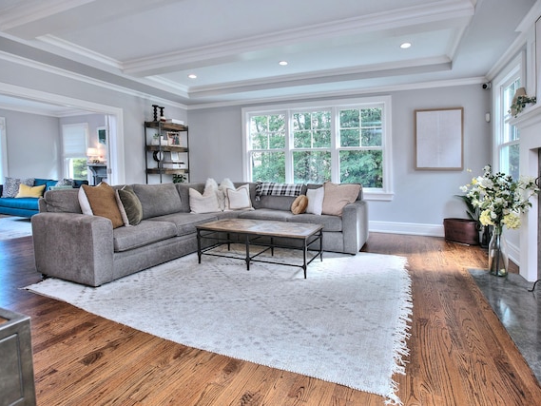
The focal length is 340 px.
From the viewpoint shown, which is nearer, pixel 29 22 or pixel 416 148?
pixel 29 22

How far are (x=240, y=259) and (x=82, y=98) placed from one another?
130 inches

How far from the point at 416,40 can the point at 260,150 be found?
11.0 ft

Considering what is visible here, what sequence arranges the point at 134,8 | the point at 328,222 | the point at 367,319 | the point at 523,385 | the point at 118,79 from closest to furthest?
1. the point at 523,385
2. the point at 367,319
3. the point at 134,8
4. the point at 328,222
5. the point at 118,79

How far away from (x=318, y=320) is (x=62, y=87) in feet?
14.6

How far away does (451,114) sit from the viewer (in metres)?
4.99

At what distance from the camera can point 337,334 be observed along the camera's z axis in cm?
212

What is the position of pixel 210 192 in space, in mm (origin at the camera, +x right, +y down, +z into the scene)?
(-869, -152, 4972)

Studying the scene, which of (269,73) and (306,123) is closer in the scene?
(269,73)

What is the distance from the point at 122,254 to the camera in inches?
127

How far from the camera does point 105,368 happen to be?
5.96ft

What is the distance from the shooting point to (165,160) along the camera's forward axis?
6.52m

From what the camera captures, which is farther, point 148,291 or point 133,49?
point 133,49

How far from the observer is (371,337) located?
2.07 m

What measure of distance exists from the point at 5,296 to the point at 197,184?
2.75 meters

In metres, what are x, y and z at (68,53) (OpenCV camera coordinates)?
(-2.35, -1.74, 4.02)

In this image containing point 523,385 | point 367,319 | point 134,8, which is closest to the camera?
point 523,385

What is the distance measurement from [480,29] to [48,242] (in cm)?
450

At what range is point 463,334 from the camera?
209 centimetres

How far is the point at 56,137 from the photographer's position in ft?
30.2

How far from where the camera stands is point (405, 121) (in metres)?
5.30

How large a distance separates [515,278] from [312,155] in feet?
12.1

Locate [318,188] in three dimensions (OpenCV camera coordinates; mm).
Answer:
(667, -195, 4637)
